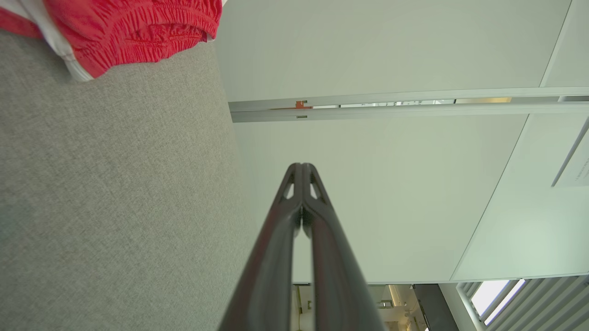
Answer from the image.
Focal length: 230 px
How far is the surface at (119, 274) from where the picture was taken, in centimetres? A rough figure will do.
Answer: ~17 cm
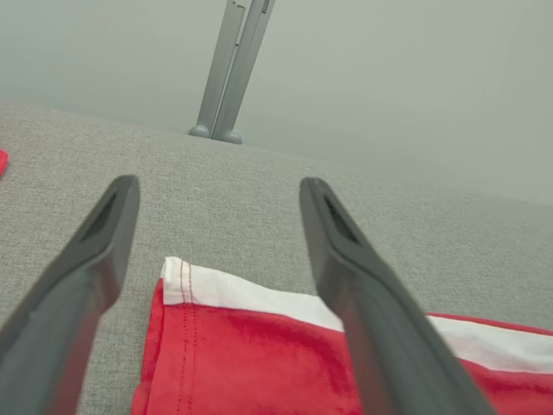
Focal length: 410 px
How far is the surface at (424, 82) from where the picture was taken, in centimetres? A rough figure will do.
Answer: ~80 cm
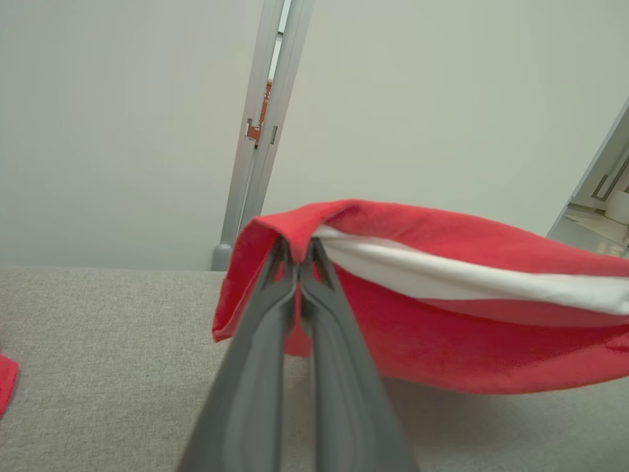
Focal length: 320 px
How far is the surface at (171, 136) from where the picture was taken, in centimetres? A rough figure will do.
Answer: ~54 cm
